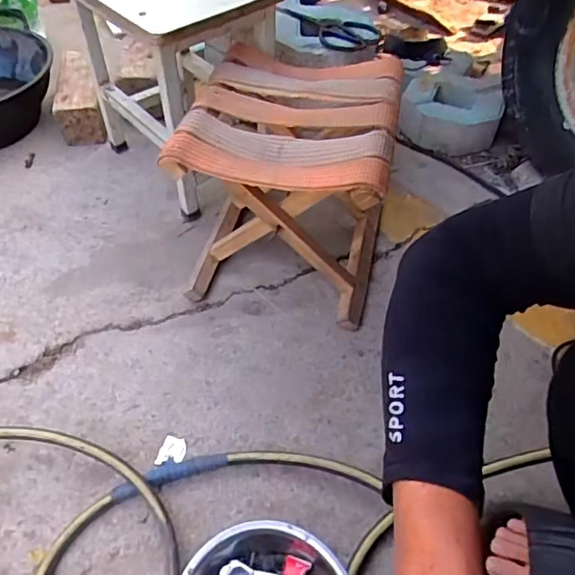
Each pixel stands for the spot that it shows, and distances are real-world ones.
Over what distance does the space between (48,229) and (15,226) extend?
5.9cm

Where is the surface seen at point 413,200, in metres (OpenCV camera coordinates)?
(0.232, -0.162, 0.994)

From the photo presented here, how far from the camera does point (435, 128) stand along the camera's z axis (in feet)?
3.521

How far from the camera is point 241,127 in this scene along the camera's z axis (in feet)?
2.265

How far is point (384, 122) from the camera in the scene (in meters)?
0.681

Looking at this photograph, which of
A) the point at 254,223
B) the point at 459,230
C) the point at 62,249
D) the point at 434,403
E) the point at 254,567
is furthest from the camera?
the point at 62,249

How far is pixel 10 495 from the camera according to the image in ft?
2.164

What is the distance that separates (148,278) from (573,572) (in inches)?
26.44

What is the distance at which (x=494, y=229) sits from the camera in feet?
1.176

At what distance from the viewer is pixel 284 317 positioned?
829mm

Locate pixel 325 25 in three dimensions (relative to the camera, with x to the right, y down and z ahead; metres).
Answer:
(0.068, -0.479, 0.962)

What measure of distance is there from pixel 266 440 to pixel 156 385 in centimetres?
17.5

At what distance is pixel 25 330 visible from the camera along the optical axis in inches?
31.57

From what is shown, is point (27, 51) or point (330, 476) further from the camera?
point (27, 51)

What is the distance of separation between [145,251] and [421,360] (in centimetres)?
67.3

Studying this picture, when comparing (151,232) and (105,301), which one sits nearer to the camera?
(105,301)

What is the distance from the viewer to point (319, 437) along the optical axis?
0.709 m

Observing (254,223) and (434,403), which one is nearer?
(434,403)

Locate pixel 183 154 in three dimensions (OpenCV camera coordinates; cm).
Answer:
(-12.4, -16.0, 62.9)

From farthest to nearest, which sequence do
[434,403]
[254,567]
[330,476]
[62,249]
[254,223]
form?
[62,249] → [254,223] → [330,476] → [254,567] → [434,403]

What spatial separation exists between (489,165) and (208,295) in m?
0.631

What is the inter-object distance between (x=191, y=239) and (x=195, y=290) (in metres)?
0.139

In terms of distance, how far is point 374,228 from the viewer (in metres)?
0.956
